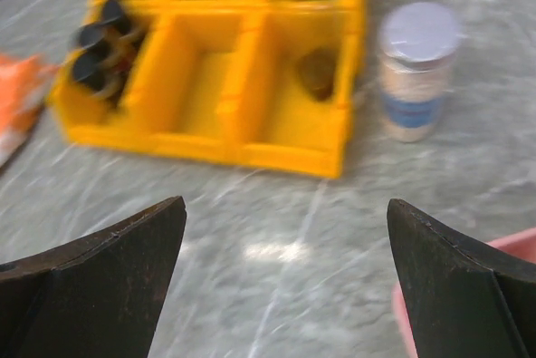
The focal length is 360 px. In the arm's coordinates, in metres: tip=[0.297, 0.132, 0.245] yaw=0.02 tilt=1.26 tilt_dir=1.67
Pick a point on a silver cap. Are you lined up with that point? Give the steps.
Silver cap: pixel (421, 33)
Spot straight below the gripper: (349, 265)
Offset right in the picture ≈ 0.079 m
Offset up in the picture ≈ 0.152 m
Picture right, in the arm's axes = (cos(yaw), sin(yaw)) = (cos(0.02), sin(0.02)) = (1.000, 0.020)
Picture up, in the arm's axes = (-sin(yaw), cos(yaw)) = (-0.020, 1.000)
Move = offset right · picture right + offset up · picture up = 0.079 · (1.000, 0.020) + 0.152 · (-0.020, 1.000) = (0.076, 0.154) m
Target = tip + move = (0.297, 0.132) + (0.076, 0.154) = (0.373, 0.286) m
Distance to move = √(0.076² + 0.154²) = 0.172 m
Lined up (within 0.02 m)? 0.172 ≥ 0.02, so no
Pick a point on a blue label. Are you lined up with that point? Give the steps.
Blue label: pixel (407, 114)
Spot straight below the gripper: (349, 265)
Offset right in the picture ≈ 0.070 m
Offset up in the picture ≈ 0.129 m
Picture right, in the arm's axes = (cos(yaw), sin(yaw)) = (cos(0.02), sin(0.02)) = (1.000, 0.020)
Picture up, in the arm's axes = (-sin(yaw), cos(yaw)) = (-0.020, 1.000)
Move = offset right · picture right + offset up · picture up = 0.070 · (1.000, 0.020) + 0.129 · (-0.020, 1.000) = (0.067, 0.130) m
Target = tip + move = (0.297, 0.132) + (0.067, 0.130) = (0.364, 0.262) m
Distance to move = √(0.067² + 0.130²) = 0.146 m
Lined up (within 0.02 m)? 0.146 ≥ 0.02, so no
